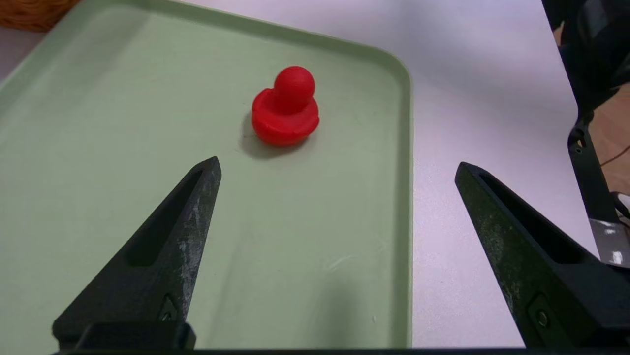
camera to point (402, 326) distance pls
0.172 m
How far is point (189, 162) from me, looking through this camera?
0.204 m
Can you tell how far point (244, 92) is from the camera?
0.239 m
What's the range from the camera to point (523, 332)?
0.084 m
Point (254, 179) and point (569, 183): which is further from the camera?
Point (569, 183)
